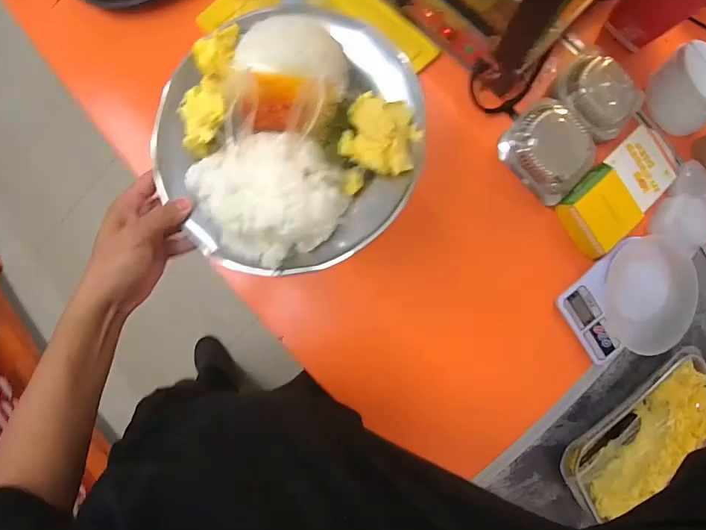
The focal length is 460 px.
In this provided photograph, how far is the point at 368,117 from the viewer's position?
340 millimetres

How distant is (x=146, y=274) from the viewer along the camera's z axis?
35.8cm

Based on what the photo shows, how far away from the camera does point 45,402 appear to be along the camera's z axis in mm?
303

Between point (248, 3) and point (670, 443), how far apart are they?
40.45 inches

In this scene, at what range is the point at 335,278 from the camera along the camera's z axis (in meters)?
0.803

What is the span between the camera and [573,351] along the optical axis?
66.0 cm

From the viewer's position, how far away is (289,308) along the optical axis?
0.857 metres

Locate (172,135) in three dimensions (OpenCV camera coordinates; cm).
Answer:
(-15.7, -11.3, 36.8)

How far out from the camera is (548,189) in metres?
0.621

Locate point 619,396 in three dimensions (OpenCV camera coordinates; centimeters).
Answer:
(43.2, 21.1, 62.6)

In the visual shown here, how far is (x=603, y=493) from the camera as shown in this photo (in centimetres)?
61.5

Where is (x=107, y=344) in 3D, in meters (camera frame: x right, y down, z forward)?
(-0.207, 0.070, 0.347)

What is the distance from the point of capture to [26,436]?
0.969ft

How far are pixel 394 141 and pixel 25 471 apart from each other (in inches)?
16.28
